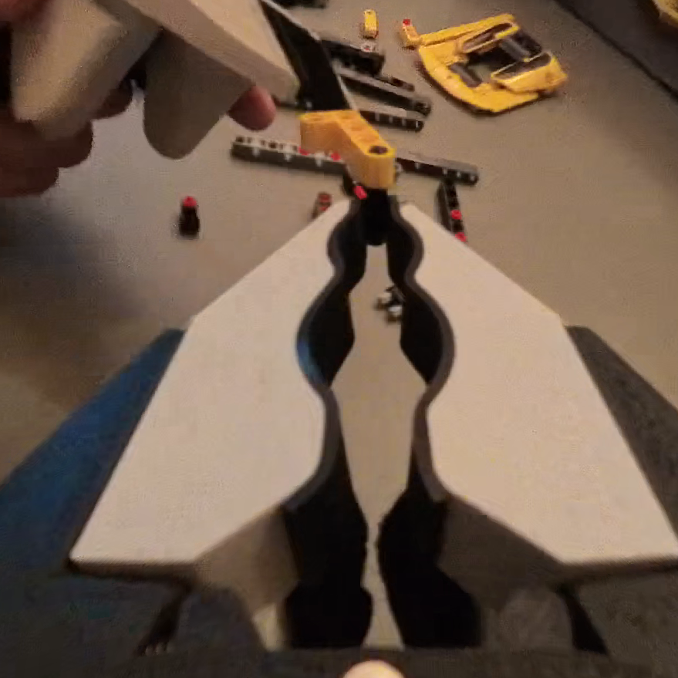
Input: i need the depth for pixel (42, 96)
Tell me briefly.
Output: 6.0 inches.
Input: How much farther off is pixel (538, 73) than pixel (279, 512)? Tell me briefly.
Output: 12.5 inches, approximately.
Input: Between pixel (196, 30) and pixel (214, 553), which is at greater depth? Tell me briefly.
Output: The more distant is pixel (196, 30).
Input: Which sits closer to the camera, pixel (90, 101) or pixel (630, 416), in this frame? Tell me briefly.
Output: The nearer one is pixel (630, 416).
